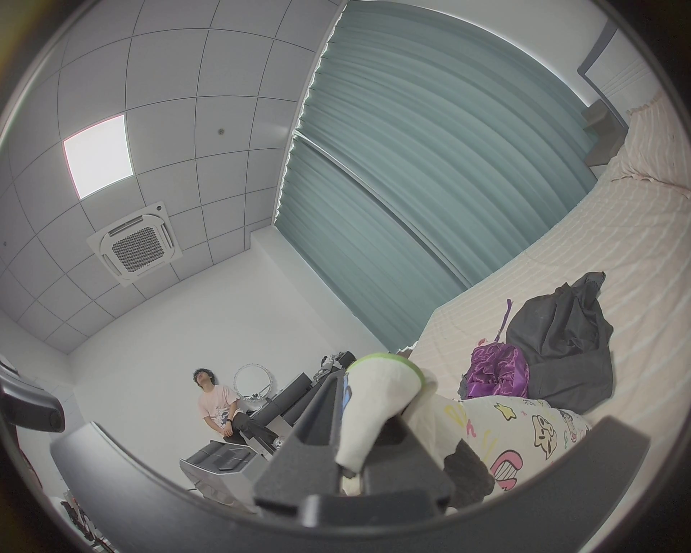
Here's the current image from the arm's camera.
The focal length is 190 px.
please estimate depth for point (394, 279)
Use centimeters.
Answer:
204.2 centimeters
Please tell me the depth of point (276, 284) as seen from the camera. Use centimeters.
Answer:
292.8 centimeters
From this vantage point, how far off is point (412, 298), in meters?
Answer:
2.007 meters
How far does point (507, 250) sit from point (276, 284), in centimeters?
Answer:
299.0 centimeters
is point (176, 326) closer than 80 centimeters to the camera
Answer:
no
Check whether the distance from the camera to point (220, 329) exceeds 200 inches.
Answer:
no
